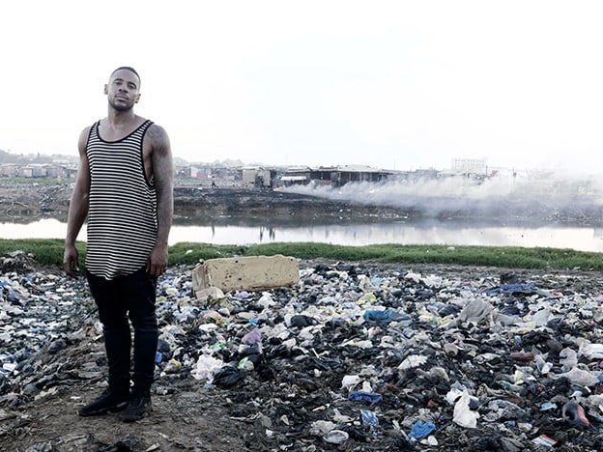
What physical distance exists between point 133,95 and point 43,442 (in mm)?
1688

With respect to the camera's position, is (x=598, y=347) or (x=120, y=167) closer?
(x=120, y=167)

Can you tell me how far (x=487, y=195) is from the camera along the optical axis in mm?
37903

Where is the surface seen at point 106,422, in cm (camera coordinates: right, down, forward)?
(-97, 98, 264)

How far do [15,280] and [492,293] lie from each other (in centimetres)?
675

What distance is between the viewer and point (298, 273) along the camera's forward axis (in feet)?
23.0

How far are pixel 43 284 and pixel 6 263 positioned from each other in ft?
3.08

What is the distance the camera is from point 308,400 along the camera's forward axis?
10.9ft

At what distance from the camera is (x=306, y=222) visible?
28.7m

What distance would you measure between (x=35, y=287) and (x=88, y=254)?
5812mm

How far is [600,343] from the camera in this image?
427cm

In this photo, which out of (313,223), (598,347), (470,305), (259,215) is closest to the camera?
(598,347)

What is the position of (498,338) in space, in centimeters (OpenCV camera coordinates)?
(166, 95, 445)

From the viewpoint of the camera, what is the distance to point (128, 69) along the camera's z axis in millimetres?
2633

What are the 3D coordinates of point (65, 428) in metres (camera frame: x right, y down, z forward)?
(-1.15, 0.98, 2.57)

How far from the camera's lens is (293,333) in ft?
15.3

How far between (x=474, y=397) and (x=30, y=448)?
8.17 ft

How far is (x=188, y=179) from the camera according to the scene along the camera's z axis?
71.1 meters

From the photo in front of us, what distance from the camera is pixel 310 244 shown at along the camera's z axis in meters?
12.9

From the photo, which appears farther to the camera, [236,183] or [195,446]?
[236,183]

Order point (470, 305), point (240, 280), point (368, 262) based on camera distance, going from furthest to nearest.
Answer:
point (368, 262) → point (240, 280) → point (470, 305)

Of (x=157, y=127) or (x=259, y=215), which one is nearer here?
(x=157, y=127)

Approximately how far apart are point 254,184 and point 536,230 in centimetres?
3243
